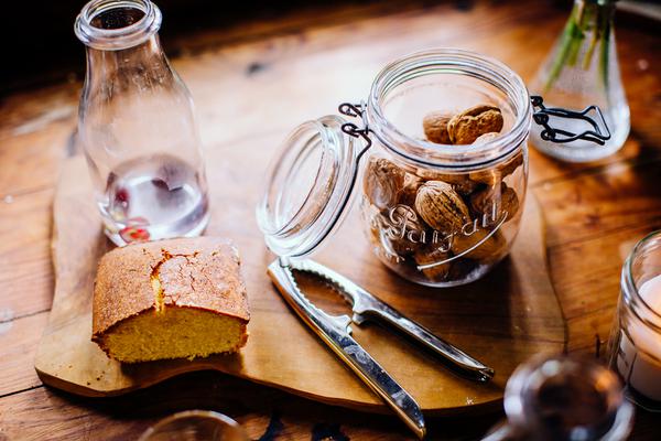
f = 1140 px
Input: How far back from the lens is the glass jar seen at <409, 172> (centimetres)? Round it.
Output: 71
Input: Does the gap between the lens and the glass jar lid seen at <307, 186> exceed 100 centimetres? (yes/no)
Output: no
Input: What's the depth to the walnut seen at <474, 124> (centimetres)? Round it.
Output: 71
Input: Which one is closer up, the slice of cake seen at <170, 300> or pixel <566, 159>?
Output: slice of cake seen at <170, 300>
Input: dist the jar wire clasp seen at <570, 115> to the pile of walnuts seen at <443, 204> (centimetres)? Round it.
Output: 10
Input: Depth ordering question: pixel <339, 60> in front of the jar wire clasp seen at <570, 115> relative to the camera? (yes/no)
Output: no
